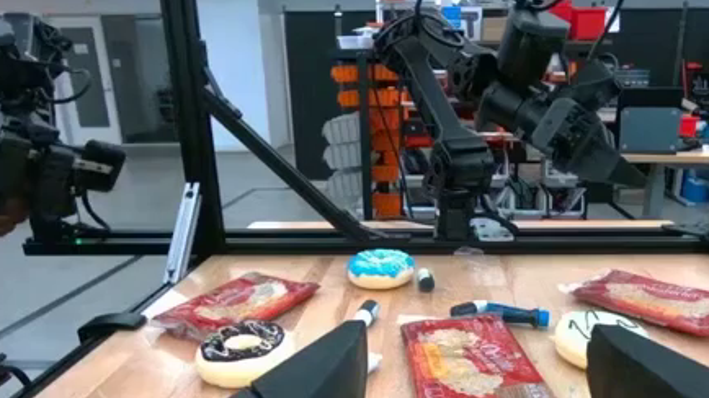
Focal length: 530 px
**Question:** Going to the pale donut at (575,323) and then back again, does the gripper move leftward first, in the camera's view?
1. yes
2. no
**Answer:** 2

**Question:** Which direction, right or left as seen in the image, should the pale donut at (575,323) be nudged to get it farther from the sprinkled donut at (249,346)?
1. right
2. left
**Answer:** 1

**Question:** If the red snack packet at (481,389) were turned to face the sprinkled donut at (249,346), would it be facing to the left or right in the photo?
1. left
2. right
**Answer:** 1

